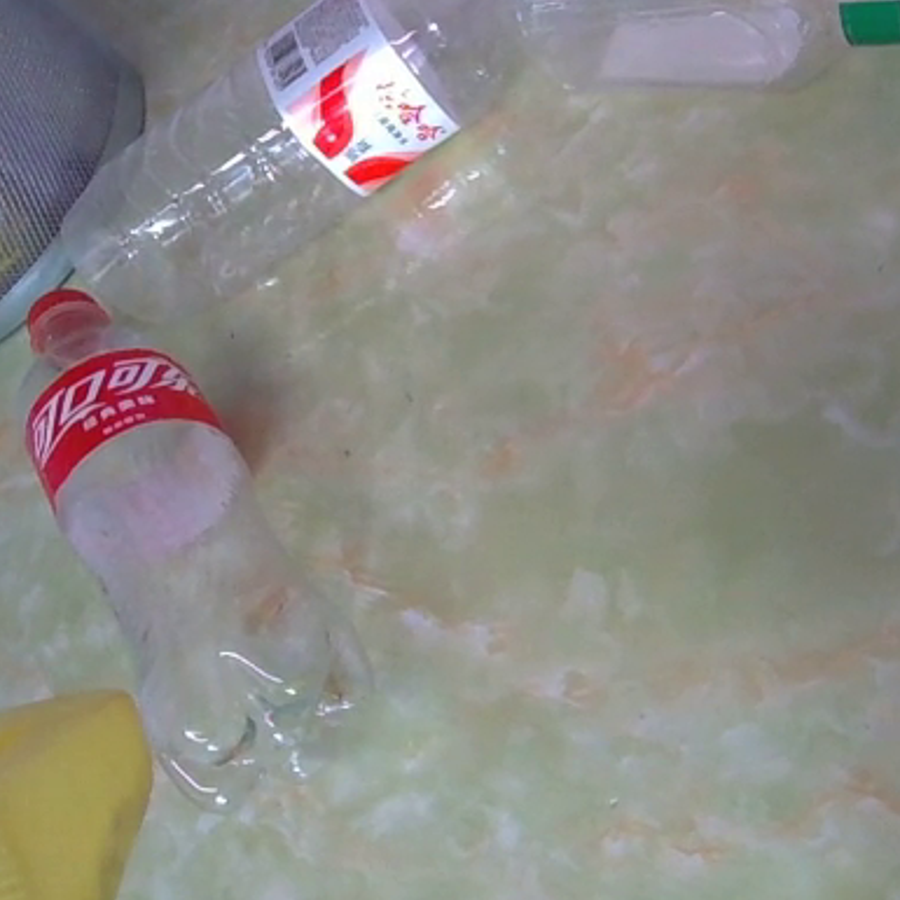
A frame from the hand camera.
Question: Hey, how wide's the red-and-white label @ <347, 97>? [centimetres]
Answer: 6.7 cm.

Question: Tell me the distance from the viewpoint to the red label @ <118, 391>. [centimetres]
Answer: 31.2 cm.

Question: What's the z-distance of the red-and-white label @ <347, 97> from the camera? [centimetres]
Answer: 33.1 cm.

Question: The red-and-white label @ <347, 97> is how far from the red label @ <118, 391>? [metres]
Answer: 0.132 m.

